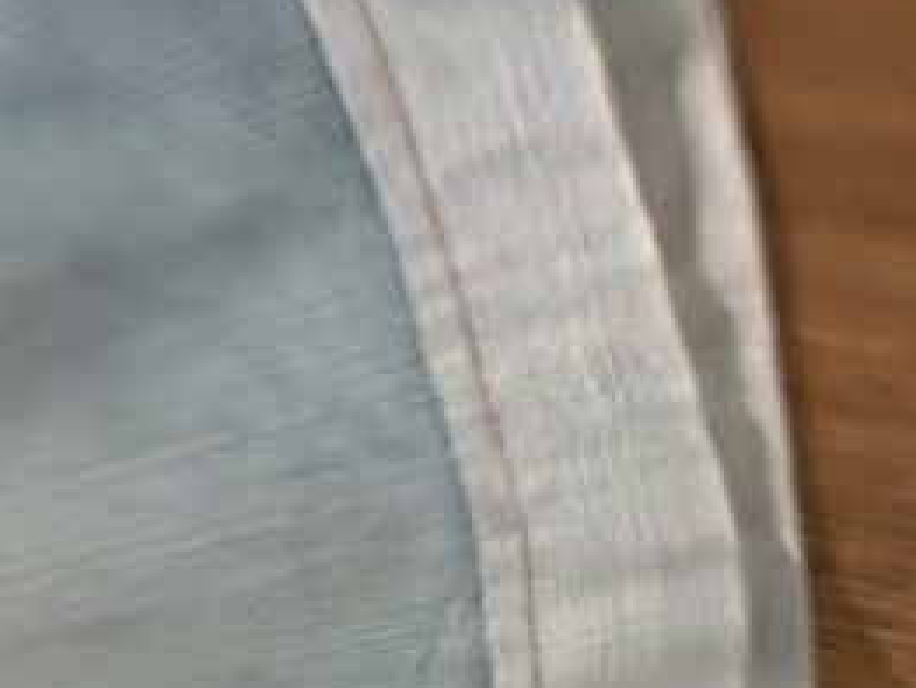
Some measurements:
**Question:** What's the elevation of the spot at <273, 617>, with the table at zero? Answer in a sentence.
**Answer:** Its height is 0 millimeters.

